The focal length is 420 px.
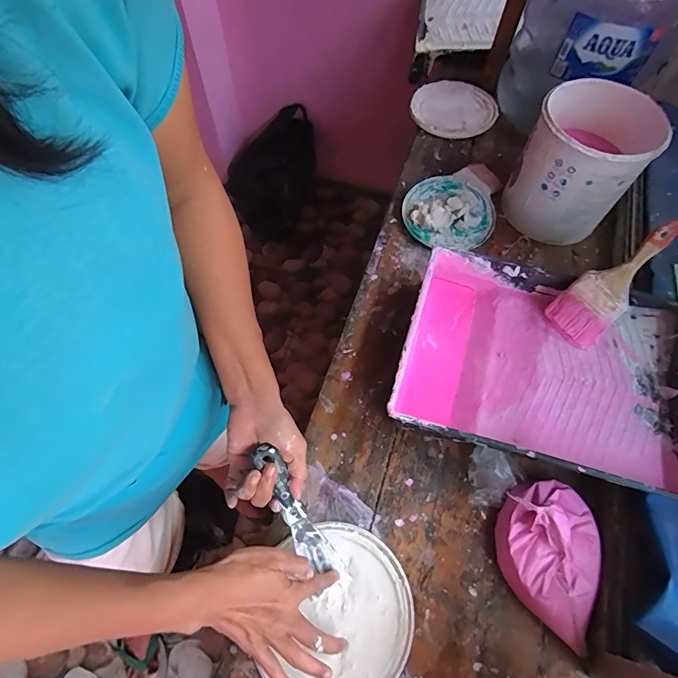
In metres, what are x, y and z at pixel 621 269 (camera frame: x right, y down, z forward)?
(0.383, -0.094, 0.562)

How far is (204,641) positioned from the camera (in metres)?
1.03

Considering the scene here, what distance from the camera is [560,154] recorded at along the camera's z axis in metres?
0.60

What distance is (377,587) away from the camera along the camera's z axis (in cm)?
47.9

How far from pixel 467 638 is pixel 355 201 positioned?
150.6 centimetres

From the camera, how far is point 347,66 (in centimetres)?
139.2

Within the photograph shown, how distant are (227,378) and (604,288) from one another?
0.51 metres

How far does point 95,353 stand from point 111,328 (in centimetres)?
1.5

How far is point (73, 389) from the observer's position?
0.689ft

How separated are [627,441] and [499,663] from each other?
295mm

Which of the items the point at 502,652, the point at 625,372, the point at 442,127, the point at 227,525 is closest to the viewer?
the point at 502,652

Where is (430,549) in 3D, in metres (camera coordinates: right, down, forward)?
(0.111, 0.255, 0.504)

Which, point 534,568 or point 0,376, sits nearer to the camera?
point 0,376

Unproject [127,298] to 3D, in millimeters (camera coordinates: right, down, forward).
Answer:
(-110, -21, 217)

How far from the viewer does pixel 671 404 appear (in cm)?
52.0

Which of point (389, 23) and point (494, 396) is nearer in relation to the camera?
point (494, 396)

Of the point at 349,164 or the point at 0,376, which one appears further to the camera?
the point at 349,164

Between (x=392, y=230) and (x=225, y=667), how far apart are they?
0.65 m

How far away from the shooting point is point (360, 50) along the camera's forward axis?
4.402 feet

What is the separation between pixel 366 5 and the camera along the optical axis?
4.137 feet

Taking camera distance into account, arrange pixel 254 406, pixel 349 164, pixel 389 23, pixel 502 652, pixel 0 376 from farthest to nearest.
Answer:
pixel 349 164 > pixel 389 23 > pixel 502 652 > pixel 254 406 > pixel 0 376

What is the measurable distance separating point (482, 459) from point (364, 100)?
1.31 metres

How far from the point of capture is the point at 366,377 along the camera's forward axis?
603 millimetres
